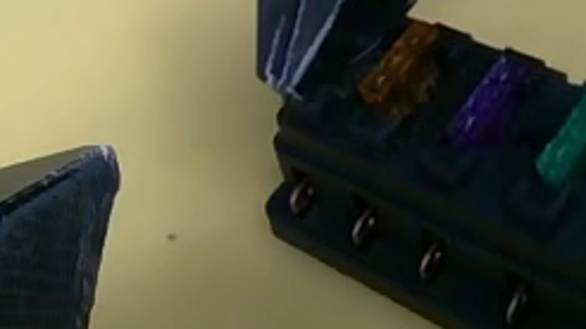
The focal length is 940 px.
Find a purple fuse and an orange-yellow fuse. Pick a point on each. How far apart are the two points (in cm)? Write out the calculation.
Purple fuse: at (479, 122), depth ≈ 15.6 cm
Orange-yellow fuse: at (401, 79), depth ≈ 16.4 cm
Offset across the image ≈ 1.5 cm
Depth offset = 16.4 - 15.6 = 0.8 cm
Total distance = √(offset across the image² + depth offset²) = √(1.5² + 0.8²) = 1.7 cm
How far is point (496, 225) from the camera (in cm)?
15.0
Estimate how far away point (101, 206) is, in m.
0.10
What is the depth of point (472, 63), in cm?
16.6
